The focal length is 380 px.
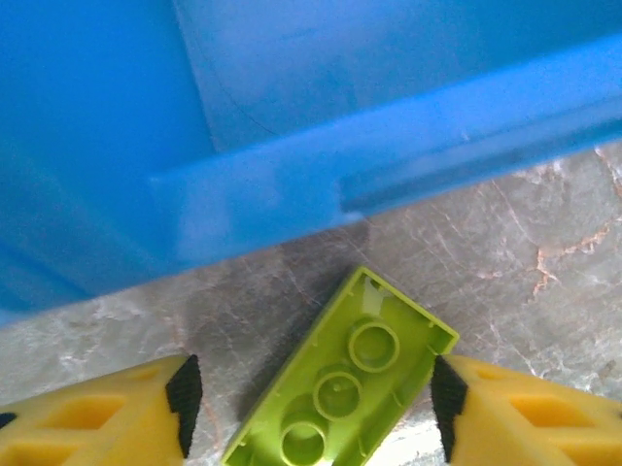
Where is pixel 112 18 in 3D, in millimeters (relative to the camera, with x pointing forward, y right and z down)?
(62, -33, -35)

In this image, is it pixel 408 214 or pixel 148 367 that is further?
pixel 408 214

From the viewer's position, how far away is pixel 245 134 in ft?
0.352

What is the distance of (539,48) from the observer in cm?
10.8

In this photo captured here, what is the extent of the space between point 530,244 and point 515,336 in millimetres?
28

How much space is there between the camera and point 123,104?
56 millimetres

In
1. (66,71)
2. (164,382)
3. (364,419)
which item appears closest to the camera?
(66,71)

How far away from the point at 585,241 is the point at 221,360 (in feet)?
0.372

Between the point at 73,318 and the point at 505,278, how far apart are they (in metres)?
0.129

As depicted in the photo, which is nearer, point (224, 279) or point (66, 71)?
point (66, 71)

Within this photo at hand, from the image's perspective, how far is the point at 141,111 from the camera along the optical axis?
62 millimetres

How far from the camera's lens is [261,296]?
11.2 centimetres

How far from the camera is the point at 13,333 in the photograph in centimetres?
11.2

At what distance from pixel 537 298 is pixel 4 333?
0.159 m

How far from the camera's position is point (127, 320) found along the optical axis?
0.367 ft

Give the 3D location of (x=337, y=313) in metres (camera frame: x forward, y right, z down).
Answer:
(0.103, 0.006, 0.023)

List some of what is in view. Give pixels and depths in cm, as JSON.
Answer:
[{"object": "lime green lego", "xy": [350, 388], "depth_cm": 10.3}, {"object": "grey tabletop", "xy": [544, 252], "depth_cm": 11.1}]

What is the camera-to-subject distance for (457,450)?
0.262 feet
